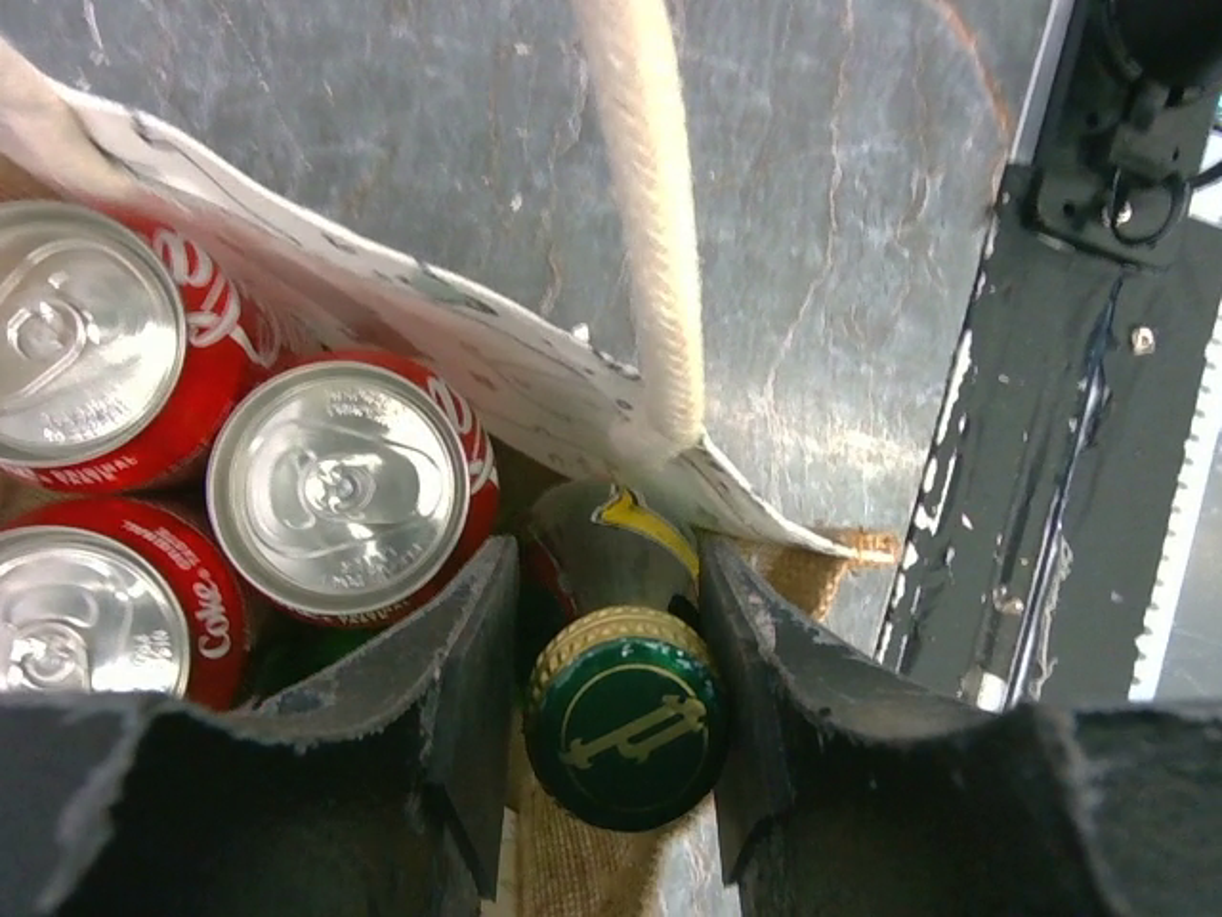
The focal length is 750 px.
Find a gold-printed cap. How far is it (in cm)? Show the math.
Position in the image: (625, 725)
Edges: (625, 606), (625, 830)
Size in the image = 830 - 606 = 224 px
Real size ≈ 3.0 cm
Depth = focal length × real size / size in the image = 750 × 3.0 / 224 = 10.0 cm
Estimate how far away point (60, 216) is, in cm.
15.1
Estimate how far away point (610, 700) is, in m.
0.098
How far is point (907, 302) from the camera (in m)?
0.305
